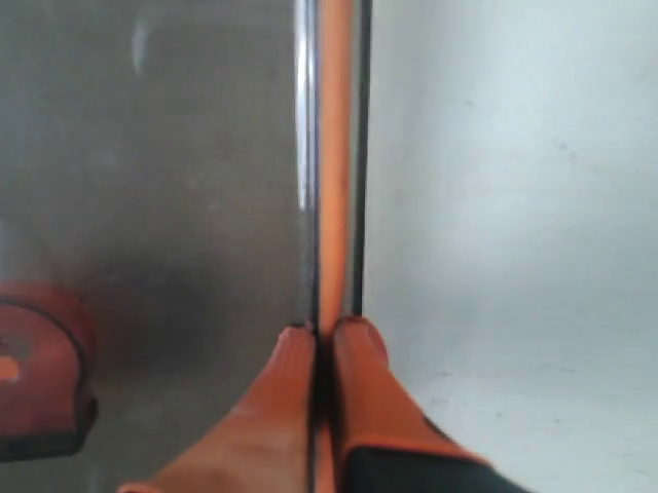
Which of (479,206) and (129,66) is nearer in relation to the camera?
(129,66)

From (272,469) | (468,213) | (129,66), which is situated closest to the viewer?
(272,469)

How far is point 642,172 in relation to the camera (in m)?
0.159

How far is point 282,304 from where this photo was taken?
0.153 metres

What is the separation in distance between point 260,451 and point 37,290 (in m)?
0.105

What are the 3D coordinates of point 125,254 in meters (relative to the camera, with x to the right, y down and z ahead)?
(-0.058, 0.008, 0.145)

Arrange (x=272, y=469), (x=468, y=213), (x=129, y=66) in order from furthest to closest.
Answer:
(x=468, y=213) → (x=129, y=66) → (x=272, y=469)

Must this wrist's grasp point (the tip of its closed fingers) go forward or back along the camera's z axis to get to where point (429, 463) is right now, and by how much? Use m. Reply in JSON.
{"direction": "back", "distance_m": 0.055}

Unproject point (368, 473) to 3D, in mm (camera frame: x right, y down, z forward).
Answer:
(5, 30, 62)

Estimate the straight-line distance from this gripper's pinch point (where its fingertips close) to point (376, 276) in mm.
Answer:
41

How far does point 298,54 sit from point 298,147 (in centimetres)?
2.5

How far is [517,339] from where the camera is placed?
0.165 meters

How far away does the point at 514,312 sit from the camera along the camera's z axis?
0.163 meters

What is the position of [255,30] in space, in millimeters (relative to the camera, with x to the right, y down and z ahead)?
(-19, -51, 133)

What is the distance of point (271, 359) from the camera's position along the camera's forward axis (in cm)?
9.6

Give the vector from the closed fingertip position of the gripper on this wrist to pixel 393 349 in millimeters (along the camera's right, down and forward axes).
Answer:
(21, 8, 41)

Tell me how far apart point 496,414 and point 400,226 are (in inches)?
2.89

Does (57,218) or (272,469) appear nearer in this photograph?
(272,469)

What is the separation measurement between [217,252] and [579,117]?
11.5 centimetres

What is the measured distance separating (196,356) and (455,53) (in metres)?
0.117

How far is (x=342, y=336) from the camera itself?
10.5cm

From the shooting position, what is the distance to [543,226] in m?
0.158

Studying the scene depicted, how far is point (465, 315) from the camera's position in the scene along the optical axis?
16.1 cm

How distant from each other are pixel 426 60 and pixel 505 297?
7.7 centimetres

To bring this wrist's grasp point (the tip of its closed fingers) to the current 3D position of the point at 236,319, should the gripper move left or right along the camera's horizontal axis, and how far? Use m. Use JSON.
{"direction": "left", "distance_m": 0.027}

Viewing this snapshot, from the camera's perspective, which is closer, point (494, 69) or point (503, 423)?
point (494, 69)

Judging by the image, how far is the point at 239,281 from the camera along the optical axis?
151 mm
